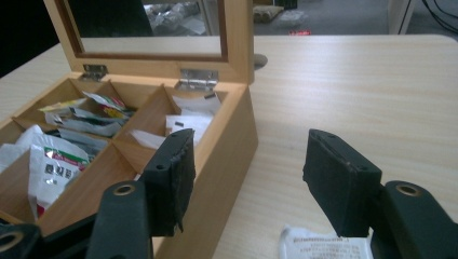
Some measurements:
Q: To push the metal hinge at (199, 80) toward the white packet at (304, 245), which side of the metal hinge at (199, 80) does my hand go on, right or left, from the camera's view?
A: Left
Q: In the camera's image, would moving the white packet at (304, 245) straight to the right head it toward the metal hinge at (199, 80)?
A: No
